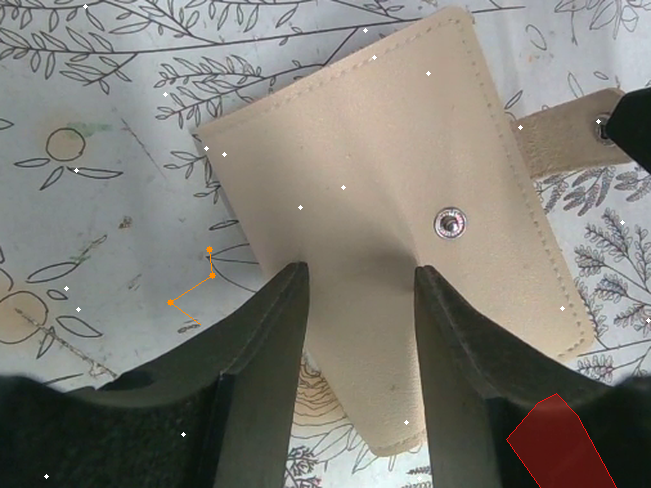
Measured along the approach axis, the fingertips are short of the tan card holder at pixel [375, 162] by 0.8 in.
